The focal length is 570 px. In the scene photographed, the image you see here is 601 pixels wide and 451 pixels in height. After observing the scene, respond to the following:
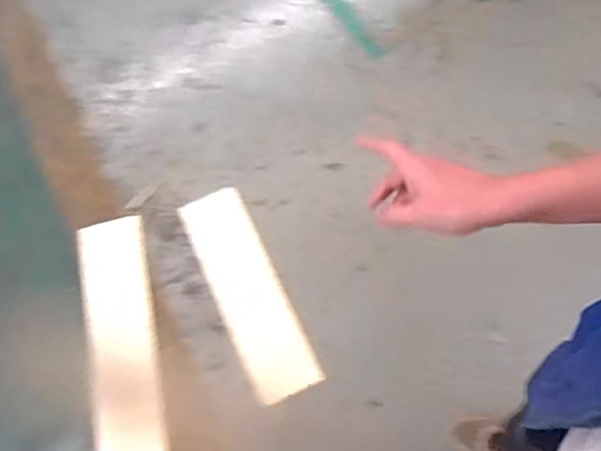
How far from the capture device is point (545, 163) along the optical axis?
1.601 m

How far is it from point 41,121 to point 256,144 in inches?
25.97

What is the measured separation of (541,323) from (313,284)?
59.6 cm

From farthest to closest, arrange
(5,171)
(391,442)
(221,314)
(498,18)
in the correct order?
(498,18) → (5,171) → (221,314) → (391,442)

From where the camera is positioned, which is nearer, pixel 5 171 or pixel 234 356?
pixel 234 356

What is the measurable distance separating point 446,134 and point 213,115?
0.716m

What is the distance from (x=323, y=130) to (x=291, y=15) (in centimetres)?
49.2

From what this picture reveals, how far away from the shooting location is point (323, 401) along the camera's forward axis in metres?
1.367

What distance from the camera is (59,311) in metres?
1.556

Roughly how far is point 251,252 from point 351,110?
54.0 centimetres

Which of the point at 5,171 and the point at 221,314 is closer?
the point at 221,314

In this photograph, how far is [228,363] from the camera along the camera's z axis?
4.714ft

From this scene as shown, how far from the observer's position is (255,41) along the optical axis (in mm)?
1913

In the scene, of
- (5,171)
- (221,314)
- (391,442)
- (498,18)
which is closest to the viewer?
(391,442)

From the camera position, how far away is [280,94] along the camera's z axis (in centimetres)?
178.9

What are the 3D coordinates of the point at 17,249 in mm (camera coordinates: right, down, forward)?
(-769, 66, 1606)

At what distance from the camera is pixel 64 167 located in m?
1.747

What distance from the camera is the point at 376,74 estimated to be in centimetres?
179.5

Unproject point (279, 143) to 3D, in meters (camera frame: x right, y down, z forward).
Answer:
(-0.061, -0.246, 1.715)

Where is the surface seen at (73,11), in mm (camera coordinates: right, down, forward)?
(-800, -757, 2069)

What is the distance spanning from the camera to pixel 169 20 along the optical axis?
1924mm

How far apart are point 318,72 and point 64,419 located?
1.222 meters

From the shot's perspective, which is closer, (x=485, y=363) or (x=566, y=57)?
(x=485, y=363)
